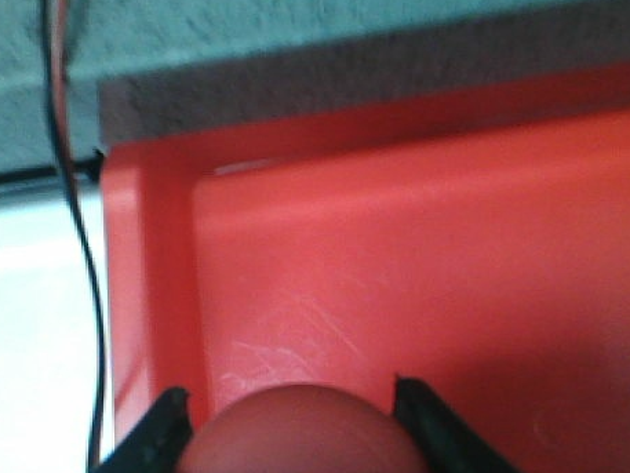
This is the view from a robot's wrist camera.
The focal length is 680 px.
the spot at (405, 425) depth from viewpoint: 98mm
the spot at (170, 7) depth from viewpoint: 170mm
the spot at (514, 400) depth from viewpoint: 226mm
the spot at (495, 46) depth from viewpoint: 179mm
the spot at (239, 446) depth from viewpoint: 86mm
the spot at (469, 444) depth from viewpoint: 90mm
